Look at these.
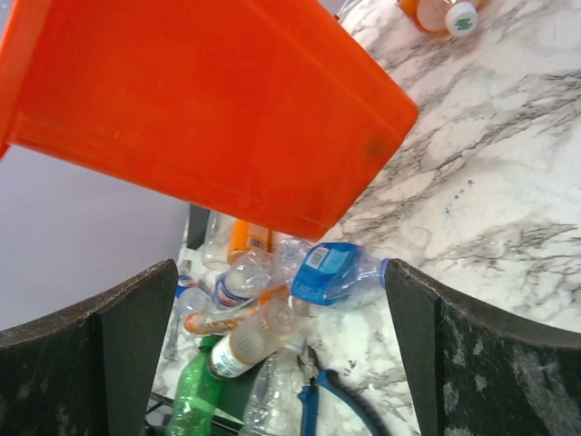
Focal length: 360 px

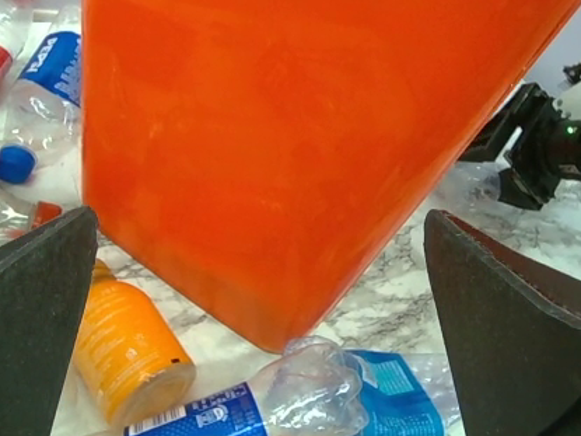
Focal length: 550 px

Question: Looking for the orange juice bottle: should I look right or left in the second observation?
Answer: left

